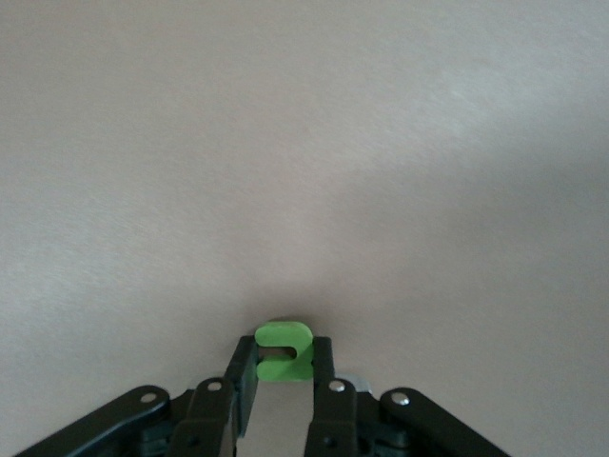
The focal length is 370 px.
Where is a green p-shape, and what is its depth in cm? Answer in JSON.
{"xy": [295, 335], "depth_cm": 15.3}
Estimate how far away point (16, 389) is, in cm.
16.0
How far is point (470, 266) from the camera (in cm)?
16.1
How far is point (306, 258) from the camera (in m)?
0.160
